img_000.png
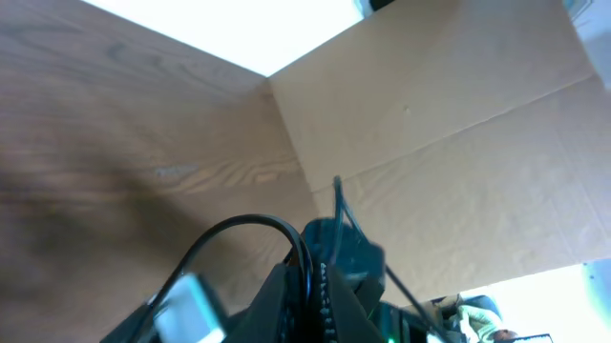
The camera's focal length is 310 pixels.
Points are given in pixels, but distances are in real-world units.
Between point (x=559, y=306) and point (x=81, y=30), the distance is 147.9 in.
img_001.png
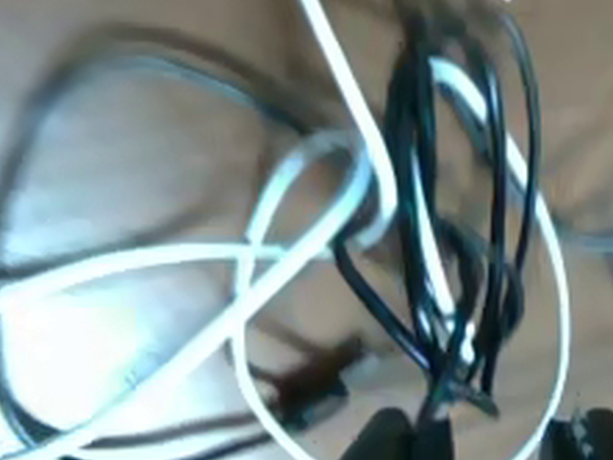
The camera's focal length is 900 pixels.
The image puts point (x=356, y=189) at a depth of 9.8 in.
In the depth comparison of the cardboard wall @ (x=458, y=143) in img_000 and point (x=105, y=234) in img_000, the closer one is point (x=105, y=234) in img_000.
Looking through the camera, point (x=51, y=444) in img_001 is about 9.2 in away.
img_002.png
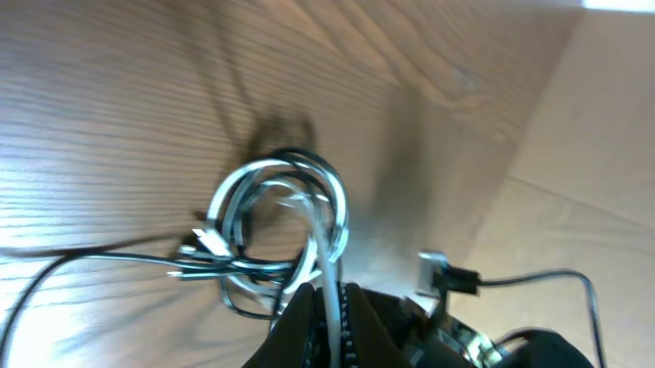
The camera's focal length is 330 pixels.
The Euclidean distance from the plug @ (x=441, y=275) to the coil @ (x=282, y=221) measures 5.7 in.
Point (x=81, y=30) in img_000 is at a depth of 18.8 in.
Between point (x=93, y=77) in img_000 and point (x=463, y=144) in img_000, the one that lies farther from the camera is point (x=463, y=144) in img_000.
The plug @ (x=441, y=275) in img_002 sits 11.3 in from the camera.
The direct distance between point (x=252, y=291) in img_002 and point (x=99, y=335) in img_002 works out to 3.9 in.
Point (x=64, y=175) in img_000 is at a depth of 14.9 in.
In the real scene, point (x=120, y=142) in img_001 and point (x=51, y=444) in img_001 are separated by 2.9 in, point to point.
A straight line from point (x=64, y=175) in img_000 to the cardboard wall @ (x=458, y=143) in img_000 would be 33.0 in long.
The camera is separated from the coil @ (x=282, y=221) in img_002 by 10.5 in.
